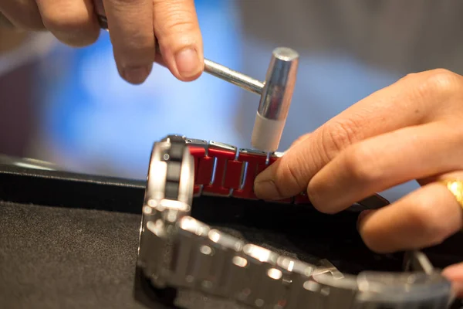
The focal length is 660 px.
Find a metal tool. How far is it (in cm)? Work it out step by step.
Pixel: (266, 89)
Endpoints: (96, 0), (288, 110)
Span in the image = sqrt((288 - 96)^2 + (110 - 0)^2) = 221 px
Physical span ≈ 8.5 cm
Distance = focal length * physical span / span in the image = 660 * 8.5 / 221 = 25.4 cm
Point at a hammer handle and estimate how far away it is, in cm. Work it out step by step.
Pixel: (214, 68)
Endpoints: (98, 20), (261, 89)
Span in the image = sqrt((261 - 98)^2 + (89 - 20)^2) = 177 px
Physical span ≈ 7.1 cm
Distance = focal length * physical span / span in the image = 660 * 7.1 / 177 = 26.5 cm
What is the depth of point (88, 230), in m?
0.252
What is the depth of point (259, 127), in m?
0.261
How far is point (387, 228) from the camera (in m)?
0.235
